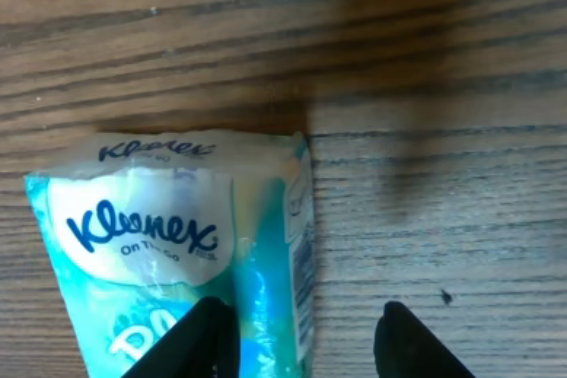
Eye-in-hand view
**What three-part shift, in the hand's frame, reaches the Kleenex tissue pack at column 174, row 212?**
Left: 0.023 meters, up: 0.024 meters, forward: 0.003 meters.

